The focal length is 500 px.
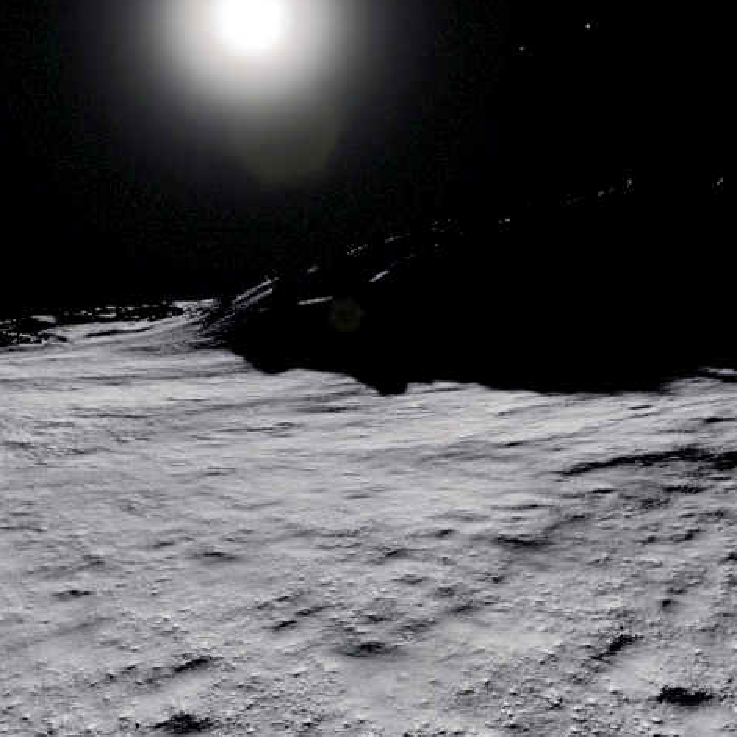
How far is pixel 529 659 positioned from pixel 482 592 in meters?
1.66

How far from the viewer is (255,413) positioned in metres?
23.6

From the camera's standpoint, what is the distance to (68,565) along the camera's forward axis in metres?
9.49

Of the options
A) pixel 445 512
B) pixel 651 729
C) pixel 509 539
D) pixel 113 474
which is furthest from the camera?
pixel 113 474

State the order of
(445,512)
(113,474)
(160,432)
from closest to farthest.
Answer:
(445,512), (113,474), (160,432)

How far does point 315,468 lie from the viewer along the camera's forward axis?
49.5 ft

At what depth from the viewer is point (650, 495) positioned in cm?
1144

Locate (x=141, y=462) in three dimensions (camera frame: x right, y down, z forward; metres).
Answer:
(-7.48, 3.19, 16.42)

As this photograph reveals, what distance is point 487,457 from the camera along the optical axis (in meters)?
15.0

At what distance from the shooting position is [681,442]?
14439mm

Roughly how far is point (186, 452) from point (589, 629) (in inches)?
556

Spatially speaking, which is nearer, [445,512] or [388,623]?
[388,623]

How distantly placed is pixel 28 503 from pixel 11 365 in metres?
45.4

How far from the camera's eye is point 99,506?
1261 cm

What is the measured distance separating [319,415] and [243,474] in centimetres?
795

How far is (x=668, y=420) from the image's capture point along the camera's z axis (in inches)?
646

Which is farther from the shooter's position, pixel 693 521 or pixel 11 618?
pixel 693 521

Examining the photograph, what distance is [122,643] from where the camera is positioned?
7110 millimetres

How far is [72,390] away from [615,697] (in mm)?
35580

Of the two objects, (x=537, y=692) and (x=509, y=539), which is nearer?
(x=537, y=692)

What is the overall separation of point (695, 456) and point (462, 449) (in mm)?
6364

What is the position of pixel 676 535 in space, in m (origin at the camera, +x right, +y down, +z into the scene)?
(6.04, 3.33, 9.58)

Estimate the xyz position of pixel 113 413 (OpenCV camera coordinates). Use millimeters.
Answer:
(-12725, 2410, 25008)
